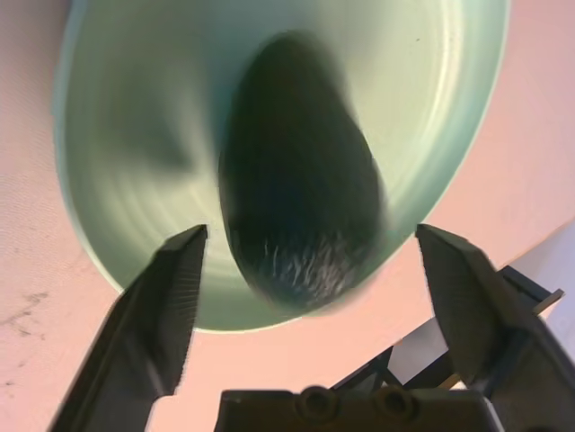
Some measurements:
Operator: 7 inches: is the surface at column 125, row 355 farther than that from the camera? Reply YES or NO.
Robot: NO
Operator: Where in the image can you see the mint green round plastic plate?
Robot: column 430, row 117
